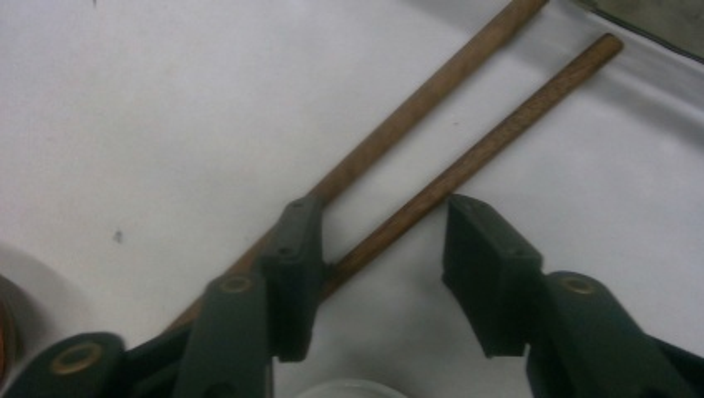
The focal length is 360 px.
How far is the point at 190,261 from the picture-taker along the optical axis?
0.114m

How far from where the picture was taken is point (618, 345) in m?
0.052

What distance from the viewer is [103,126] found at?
4.58 inches

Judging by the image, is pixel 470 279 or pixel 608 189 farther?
pixel 608 189

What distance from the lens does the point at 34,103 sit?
0.386 feet

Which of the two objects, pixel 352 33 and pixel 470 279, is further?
pixel 352 33

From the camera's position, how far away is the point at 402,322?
110 mm

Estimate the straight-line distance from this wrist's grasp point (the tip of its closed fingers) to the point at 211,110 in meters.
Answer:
0.064

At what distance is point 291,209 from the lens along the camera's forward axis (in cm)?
8.7

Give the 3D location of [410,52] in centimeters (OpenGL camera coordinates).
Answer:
(1.8, 4.5, -11.1)

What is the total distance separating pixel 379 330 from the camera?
0.110 metres

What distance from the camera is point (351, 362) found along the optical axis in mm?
110

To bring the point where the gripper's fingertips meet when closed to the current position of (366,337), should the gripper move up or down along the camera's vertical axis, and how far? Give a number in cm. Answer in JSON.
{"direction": "down", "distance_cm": 3.6}

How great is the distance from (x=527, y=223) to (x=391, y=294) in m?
0.046

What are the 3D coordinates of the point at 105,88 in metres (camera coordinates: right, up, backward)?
(-0.080, 0.036, -0.116)

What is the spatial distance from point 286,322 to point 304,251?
0.014m

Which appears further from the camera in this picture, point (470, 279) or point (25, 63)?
point (25, 63)

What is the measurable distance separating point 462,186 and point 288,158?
0.054 metres

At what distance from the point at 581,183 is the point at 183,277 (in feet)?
0.413

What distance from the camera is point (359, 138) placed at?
0.365ft

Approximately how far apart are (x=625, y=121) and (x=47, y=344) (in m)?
0.193

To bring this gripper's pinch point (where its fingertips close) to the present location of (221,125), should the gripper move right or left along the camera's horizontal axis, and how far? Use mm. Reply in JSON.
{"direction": "left", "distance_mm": 50}

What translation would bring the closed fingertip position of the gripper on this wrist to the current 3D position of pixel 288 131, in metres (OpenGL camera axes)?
(-0.029, 0.028, 0.000)

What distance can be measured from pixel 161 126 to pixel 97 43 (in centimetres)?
3.5

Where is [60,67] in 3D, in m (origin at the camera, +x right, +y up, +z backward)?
(-0.095, 0.043, -0.117)
